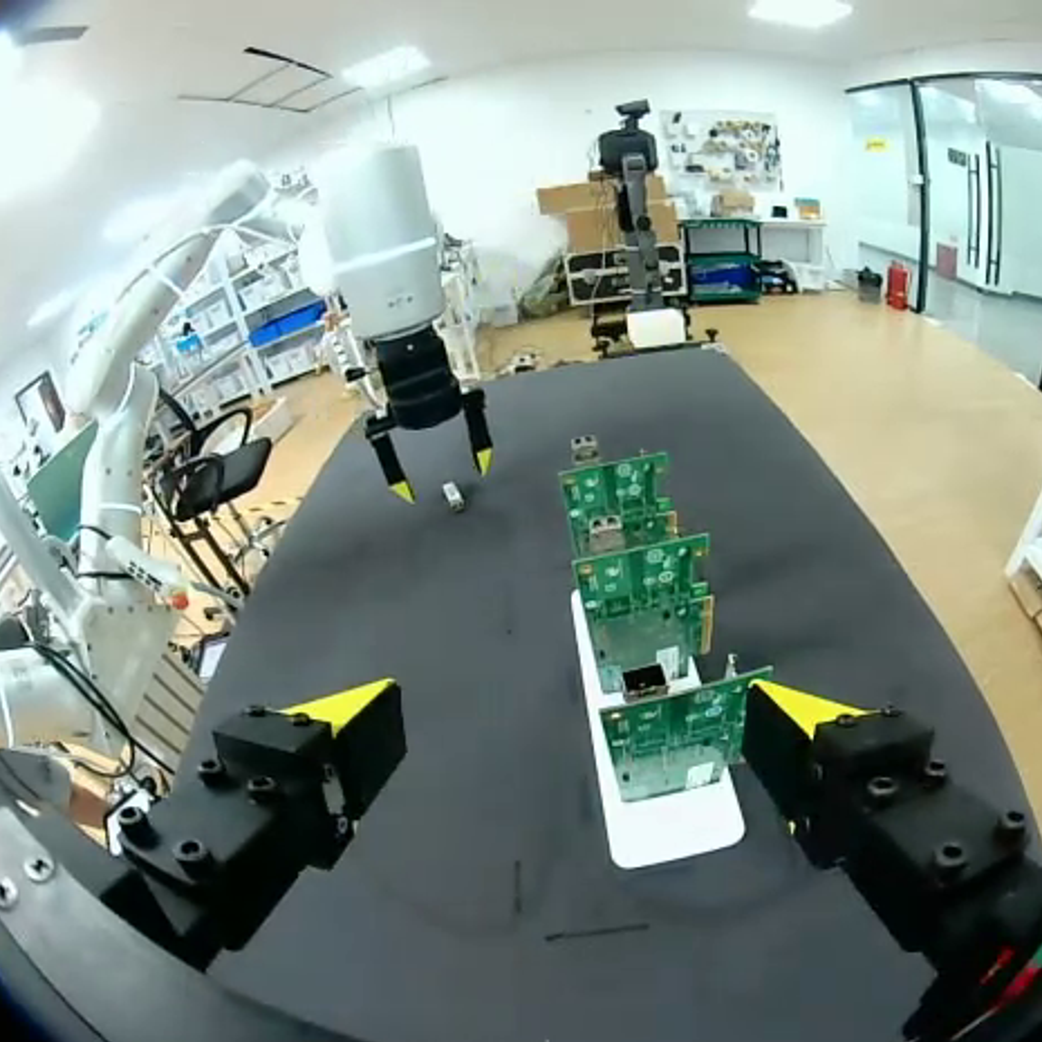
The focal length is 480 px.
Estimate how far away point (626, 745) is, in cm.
17.5
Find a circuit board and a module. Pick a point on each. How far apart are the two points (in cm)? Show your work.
Circuit board: pixel (644, 521), depth ≈ 29.8 cm
Module: pixel (648, 603), depth ≈ 23.8 cm
Difference in the image plane ≈ 4.3 cm
Depth difference = 29.8 - 23.8 = 6.0 cm
Distance = √(difference in the image plane² + depth difference²) = √(4.3² + 6.0²) = 7.4 cm
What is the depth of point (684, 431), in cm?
57.7
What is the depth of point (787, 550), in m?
0.396
